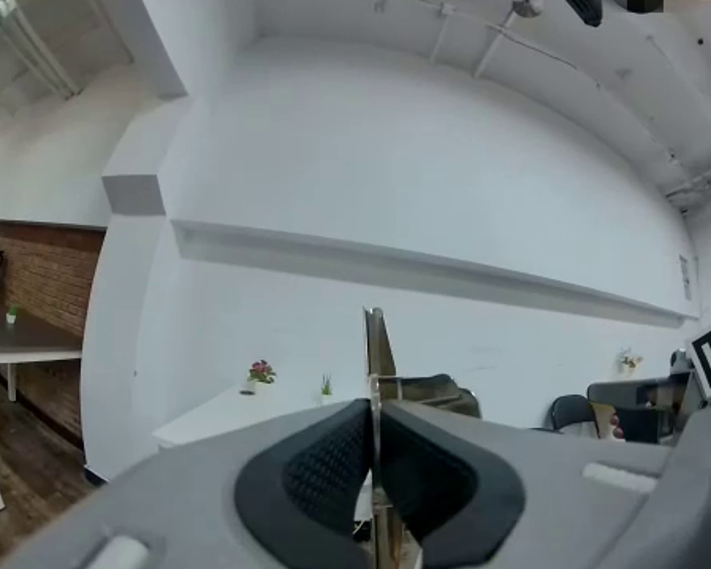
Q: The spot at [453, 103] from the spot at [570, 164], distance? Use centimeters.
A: 104.9 centimeters.
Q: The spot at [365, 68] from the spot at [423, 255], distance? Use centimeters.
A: 136.8 centimeters.
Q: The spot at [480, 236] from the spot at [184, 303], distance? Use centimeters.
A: 155.9 centimeters.
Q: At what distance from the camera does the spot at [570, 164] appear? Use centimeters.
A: 132.6 centimeters.
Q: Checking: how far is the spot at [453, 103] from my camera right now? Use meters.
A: 1.297 meters.
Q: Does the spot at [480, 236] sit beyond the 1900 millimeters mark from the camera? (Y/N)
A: N.
